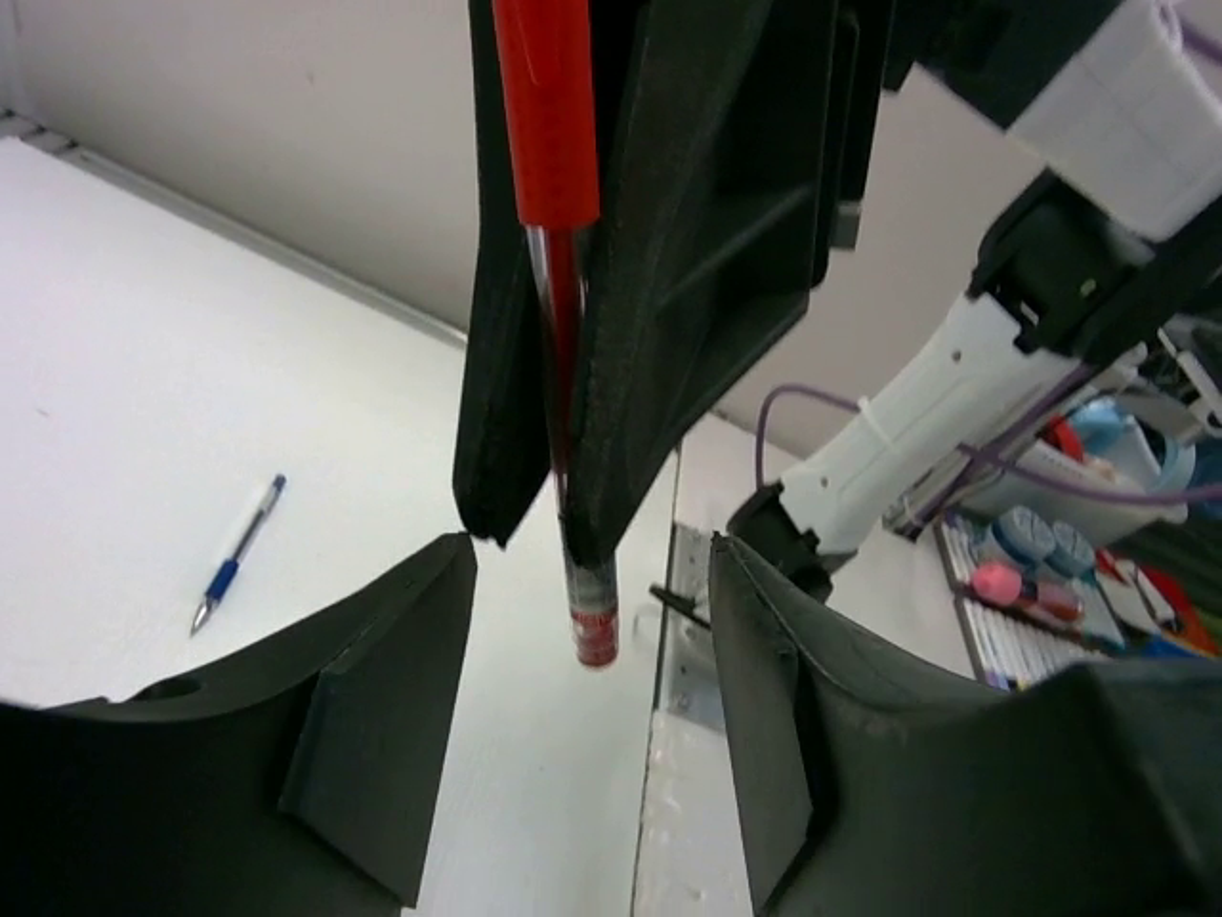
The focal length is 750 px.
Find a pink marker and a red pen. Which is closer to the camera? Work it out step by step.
Pink marker: at (999, 583), depth ≈ 82.8 cm
Red pen: at (541, 33), depth ≈ 8.0 cm
Depths: 8.0 < 82.8
Closer to the camera: red pen
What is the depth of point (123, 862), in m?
0.052
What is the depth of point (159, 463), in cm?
52.6
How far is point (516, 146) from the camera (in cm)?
9.0
